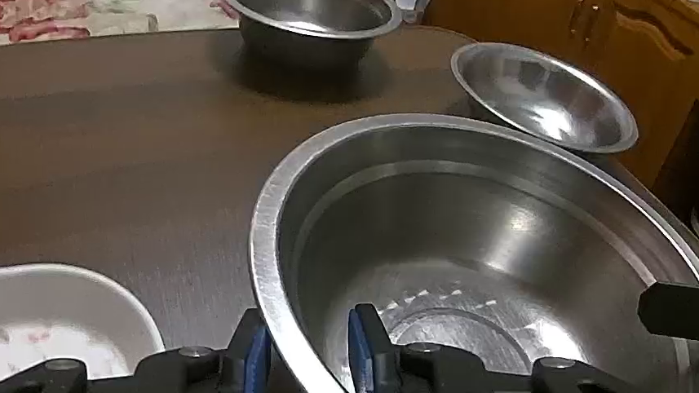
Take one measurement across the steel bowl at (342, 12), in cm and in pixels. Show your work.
True span ≈ 10.7 cm
Edge pixels: (231, 6), (390, 31)
Span in the image = √((390 - 231)² + (31 - 6)²) = 161 px
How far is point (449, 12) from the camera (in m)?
1.99
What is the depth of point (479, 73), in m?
0.42
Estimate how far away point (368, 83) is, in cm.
42.7
